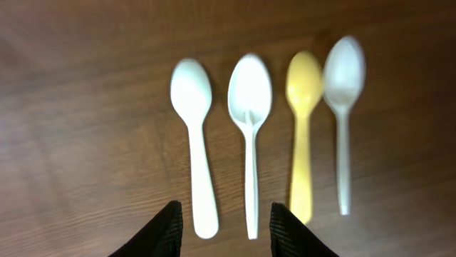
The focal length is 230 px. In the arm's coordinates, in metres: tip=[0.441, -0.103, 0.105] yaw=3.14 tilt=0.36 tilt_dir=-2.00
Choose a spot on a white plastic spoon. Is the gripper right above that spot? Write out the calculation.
White plastic spoon: pixel (344, 66)
Where the gripper would land: (206, 153)
Gap right in the image ≈ 0.120 m
Gap up in the image ≈ 0.078 m
Image right, in the arm's axes = (cos(yaw), sin(yaw)) = (cos(3.14), sin(3.14)) = (-1.000, 0.002)
Image up, in the arm's axes = (-sin(yaw), cos(yaw)) = (-0.002, -1.000)
Move = gap right × image right + gap up × image up = 0.120 × (-1.000, 0.002) + 0.078 × (-0.002, -1.000) = (-0.120, -0.078) m
Goal = tip + move = (0.441, -0.103) + (-0.120, -0.078) = (0.321, -0.181) m
Distance to move = √((-0.120)² + (-0.078)²) = 0.143 m
Lined up (within 0.02 m)? 0.143 ≥ 0.02, so no
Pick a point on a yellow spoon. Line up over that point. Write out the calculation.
Yellow spoon: pixel (304, 81)
Where the gripper would land: (206, 153)
Gap right in the image ≈ 0.084 m
Gap up in the image ≈ 0.065 m
Image right, in the arm's axes = (cos(yaw), sin(yaw)) = (cos(3.14), sin(3.14)) = (-1.000, 0.002)
Image up, in the arm's axes = (-sin(yaw), cos(yaw)) = (-0.002, -1.000)
Move = gap right × image right + gap up × image up = 0.084 × (-1.000, 0.002) + 0.065 × (-0.002, -1.000) = (-0.084, -0.065) m
Goal = tip + move = (0.441, -0.103) + (-0.084, -0.065) = (0.357, -0.168) m
Distance to move = √((-0.084)² + (-0.065)²) = 0.106 m
Lined up already (within 0.02 m)? 0.106 ≥ 0.02, so no
